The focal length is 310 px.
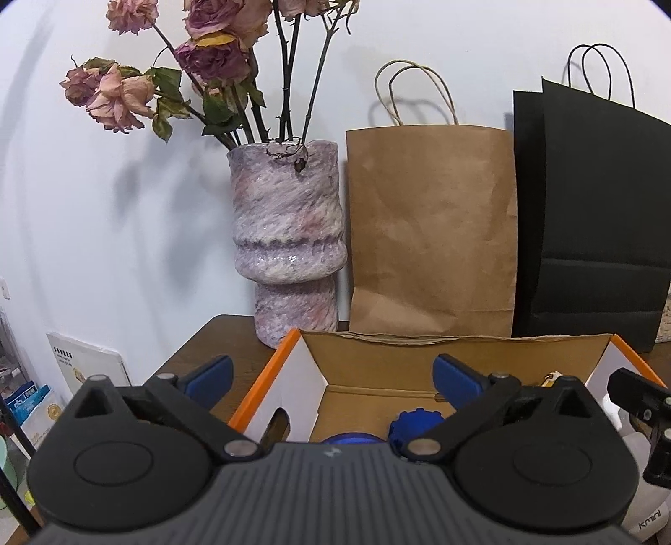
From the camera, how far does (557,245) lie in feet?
0.894

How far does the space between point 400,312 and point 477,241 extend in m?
0.126

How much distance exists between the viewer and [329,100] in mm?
369

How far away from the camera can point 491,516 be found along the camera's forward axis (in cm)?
3.7

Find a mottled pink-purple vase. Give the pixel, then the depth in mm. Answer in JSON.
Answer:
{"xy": [287, 235], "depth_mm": 307}

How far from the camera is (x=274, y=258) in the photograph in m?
0.318

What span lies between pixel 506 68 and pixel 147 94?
0.438 meters

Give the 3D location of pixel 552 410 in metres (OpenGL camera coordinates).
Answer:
(0.062, -0.037, -0.067)

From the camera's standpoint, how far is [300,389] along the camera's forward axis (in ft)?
0.816

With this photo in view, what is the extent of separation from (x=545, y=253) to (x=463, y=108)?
21.4cm

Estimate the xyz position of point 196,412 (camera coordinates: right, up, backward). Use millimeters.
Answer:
(-36, -35, -72)

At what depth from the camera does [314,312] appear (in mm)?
362

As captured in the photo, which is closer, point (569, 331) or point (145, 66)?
point (569, 331)

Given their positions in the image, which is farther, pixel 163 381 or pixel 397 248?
pixel 397 248

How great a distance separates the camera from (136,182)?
0.463 meters

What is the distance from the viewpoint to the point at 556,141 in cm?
24.3

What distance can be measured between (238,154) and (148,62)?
0.355 m

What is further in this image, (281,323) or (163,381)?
(281,323)

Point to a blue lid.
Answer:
(353, 438)
